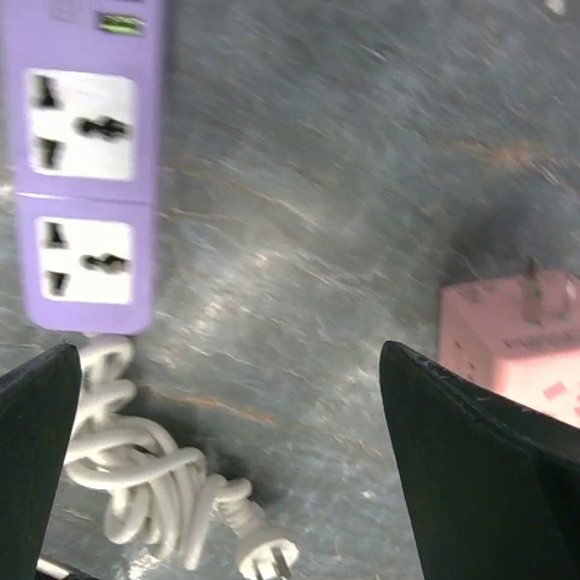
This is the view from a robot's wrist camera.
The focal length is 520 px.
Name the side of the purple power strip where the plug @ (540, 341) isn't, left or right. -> left
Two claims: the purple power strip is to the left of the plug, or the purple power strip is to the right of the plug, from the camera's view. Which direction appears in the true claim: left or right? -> left
